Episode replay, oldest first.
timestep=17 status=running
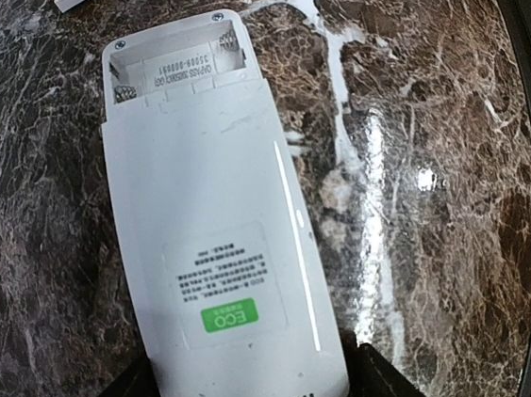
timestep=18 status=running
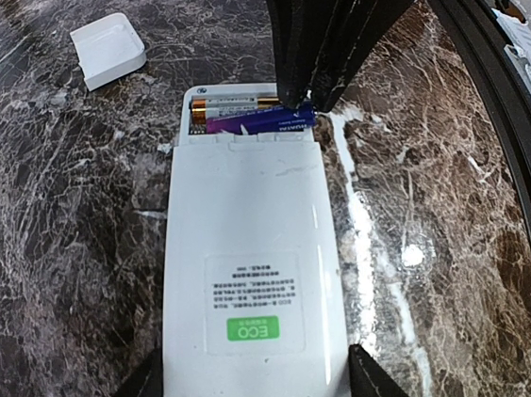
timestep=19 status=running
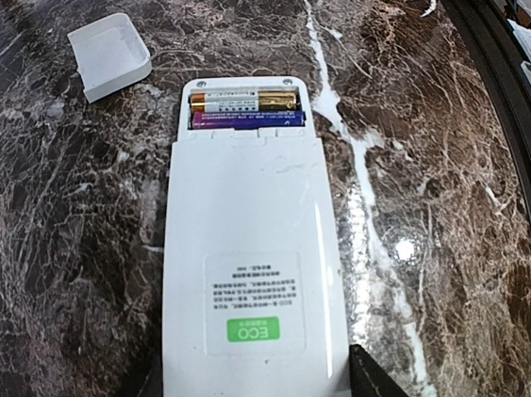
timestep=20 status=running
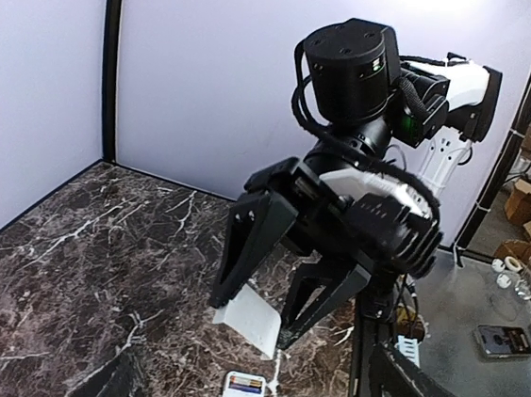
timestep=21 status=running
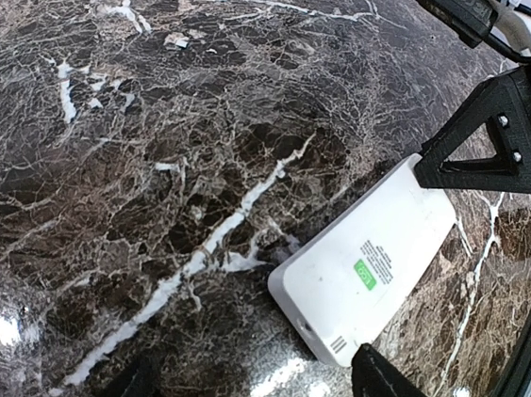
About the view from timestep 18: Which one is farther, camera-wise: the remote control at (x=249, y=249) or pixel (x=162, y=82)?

pixel (x=162, y=82)

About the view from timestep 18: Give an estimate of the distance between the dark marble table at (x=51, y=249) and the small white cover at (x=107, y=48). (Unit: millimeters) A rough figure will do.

roughly 112 mm

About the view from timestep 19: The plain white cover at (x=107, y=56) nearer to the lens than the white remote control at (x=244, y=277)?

no

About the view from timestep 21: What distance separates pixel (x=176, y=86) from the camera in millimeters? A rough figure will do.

roughly 158 mm

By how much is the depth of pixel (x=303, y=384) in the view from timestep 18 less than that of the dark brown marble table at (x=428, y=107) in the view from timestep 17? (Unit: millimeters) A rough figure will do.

32 mm

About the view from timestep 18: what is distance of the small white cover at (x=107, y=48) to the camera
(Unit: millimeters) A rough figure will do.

roughly 151 mm

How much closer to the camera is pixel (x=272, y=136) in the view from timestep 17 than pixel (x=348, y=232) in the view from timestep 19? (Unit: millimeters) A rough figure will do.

29 mm

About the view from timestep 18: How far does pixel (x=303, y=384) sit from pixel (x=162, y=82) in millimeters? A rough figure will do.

roughly 146 mm

